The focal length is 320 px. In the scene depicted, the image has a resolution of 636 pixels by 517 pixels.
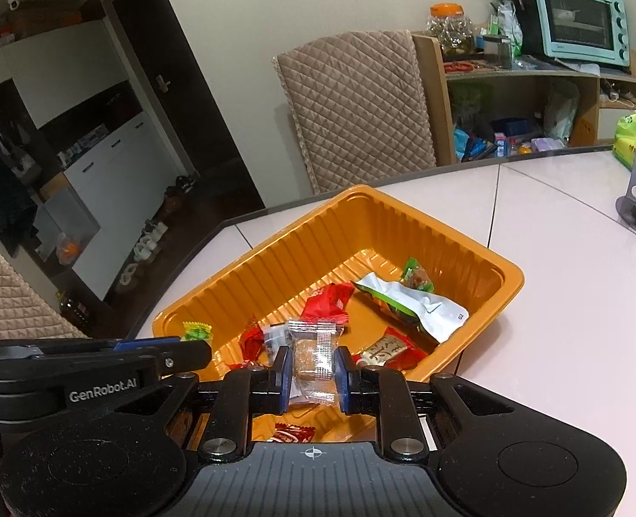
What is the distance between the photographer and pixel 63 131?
1.59 m

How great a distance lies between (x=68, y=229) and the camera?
1.74m

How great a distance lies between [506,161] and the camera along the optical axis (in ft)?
1.42

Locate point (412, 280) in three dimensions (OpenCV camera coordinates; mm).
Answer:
(89, 20, 294)

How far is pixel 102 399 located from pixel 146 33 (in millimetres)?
3175

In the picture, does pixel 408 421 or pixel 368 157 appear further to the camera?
pixel 368 157

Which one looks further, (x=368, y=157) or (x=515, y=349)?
(x=368, y=157)

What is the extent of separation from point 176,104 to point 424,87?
8.178 ft

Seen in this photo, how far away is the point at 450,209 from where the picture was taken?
1.270 ft

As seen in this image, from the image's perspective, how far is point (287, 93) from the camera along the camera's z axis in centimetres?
90.5

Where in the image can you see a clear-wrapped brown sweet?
(313,354)

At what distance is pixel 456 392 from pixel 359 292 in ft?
0.82

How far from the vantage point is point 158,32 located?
201.5 centimetres

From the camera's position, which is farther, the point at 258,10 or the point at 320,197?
the point at 258,10

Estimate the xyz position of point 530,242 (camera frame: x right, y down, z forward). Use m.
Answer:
(0.243, -0.022, 0.306)

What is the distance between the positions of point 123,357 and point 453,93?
1307 millimetres

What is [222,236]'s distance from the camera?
1.650ft

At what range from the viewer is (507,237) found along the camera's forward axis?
1.058 feet

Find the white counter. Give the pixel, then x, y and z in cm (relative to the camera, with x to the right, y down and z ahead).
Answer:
(570, 324), at (23.5, 5.7, 22.2)
